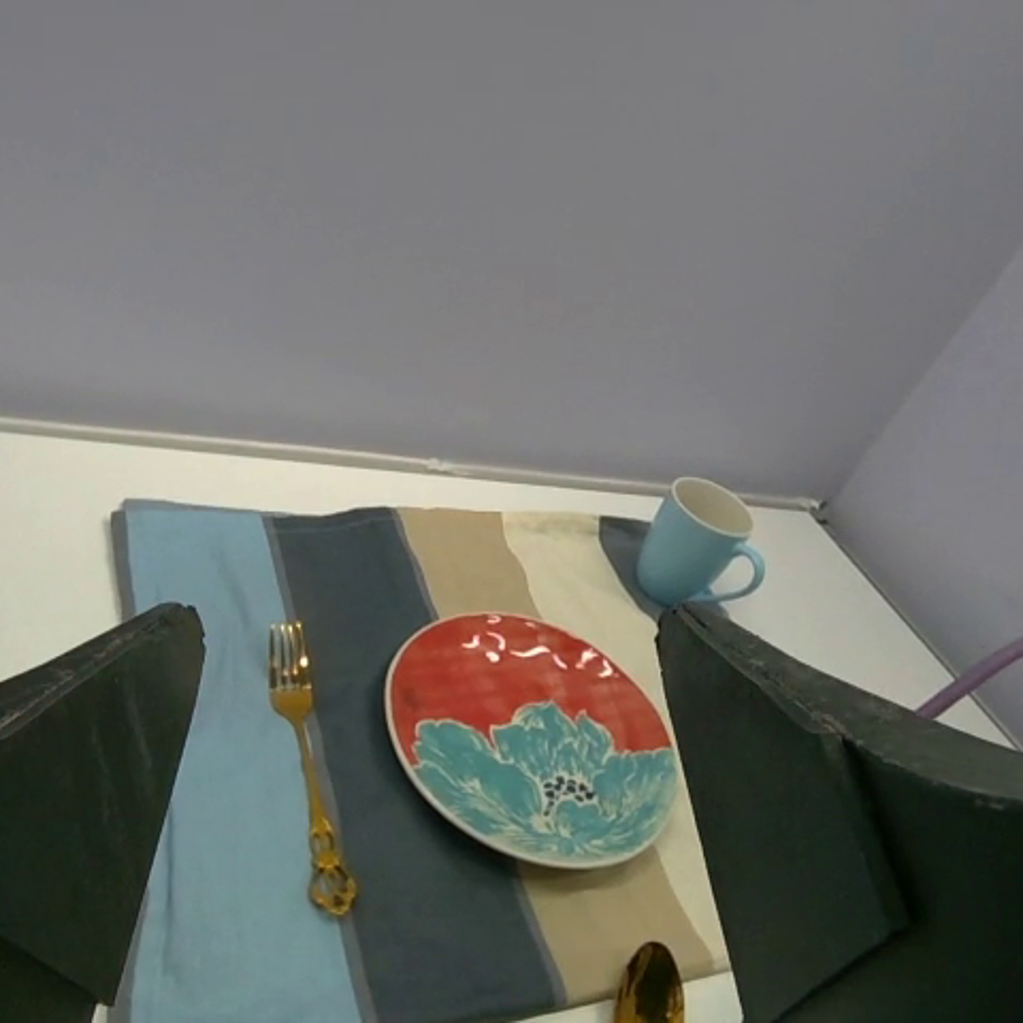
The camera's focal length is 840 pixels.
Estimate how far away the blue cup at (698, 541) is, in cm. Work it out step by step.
Real size ≈ 8.9 cm
Opposite edges: (644, 541), (744, 541)
Size in the image = 744 − 644 = 100 px
Depth = focal length × real size ÷ size in the image = 840 × 8.9 ÷ 100 = 74.8 cm
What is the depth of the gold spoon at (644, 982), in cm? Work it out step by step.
Real size ≈ 3.3 cm
Opposite edges: (623, 982), (680, 982)
Size in the image = 680 − 623 = 57 px
Depth = focal length × real size ÷ size in the image = 840 × 3.3 ÷ 57 = 48.6 cm
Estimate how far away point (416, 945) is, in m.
0.455
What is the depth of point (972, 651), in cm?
89.9
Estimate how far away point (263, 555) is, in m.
0.653
